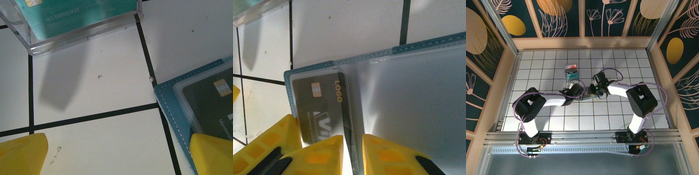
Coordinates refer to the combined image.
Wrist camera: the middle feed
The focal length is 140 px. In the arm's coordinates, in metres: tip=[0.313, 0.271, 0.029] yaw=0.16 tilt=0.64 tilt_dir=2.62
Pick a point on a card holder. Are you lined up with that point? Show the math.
Card holder: at (415, 109)
Spot straight below the gripper: (361, 135)
Gap right in the image ≈ 0.036 m
Gap up in the image ≈ 0.023 m
Image right, in the arm's axes = (cos(yaw), sin(yaw)) = (cos(0.16), sin(0.16)) = (0.987, 0.159)
Image up, in the arm's axes = (-sin(yaw), cos(yaw)) = (-0.159, 0.987)
Move = gap right · image right + gap up · image up = 0.036 · (0.987, 0.159) + 0.023 · (-0.159, 0.987) = (0.032, 0.028) m
Target = tip + move = (0.313, 0.271) + (0.032, 0.028) = (0.345, 0.299) m
Length of the move = √(0.032² + 0.028²) = 0.043 m
Lined up (within 0.02 m)? 0.043 ≥ 0.02, so no
